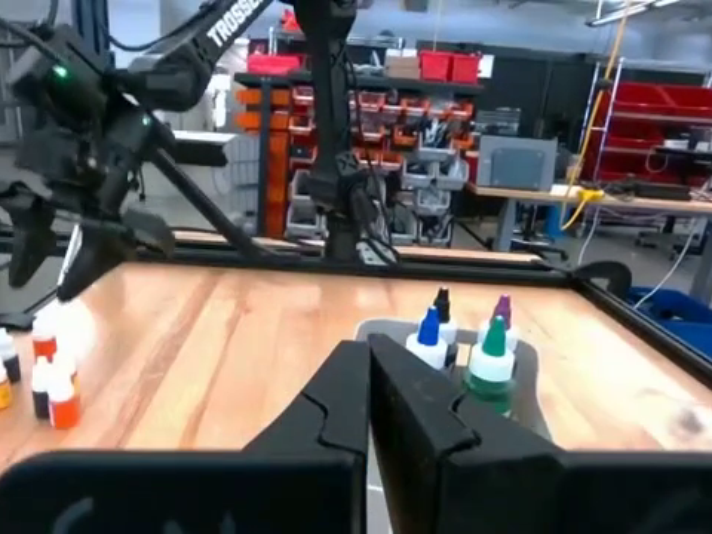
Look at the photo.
Please give distance of the surface at <80, 269> from the surface at <260, 73>.
A) 1204 millimetres B) 652 millimetres C) 2222 millimetres D) 4104 millimetres
Answer: C
Compute the depth of the surface at <230, 192> in camera coordinates.
A) 2728 millimetres B) 1257 millimetres
Answer: A
Is the surface at <91, 506> more than 20 millimetres from where the picture was taken?
A) No B) Yes
Answer: B
Given the surface at <540, 432> and the surface at <80, 269>, return the one farther from the camera.
A) the surface at <80, 269> B) the surface at <540, 432>
Answer: A
Compare the surface at <34, 86> with the surface at <68, 306>: which one is closer to the camera?
A) the surface at <68, 306> B) the surface at <34, 86>
Answer: B
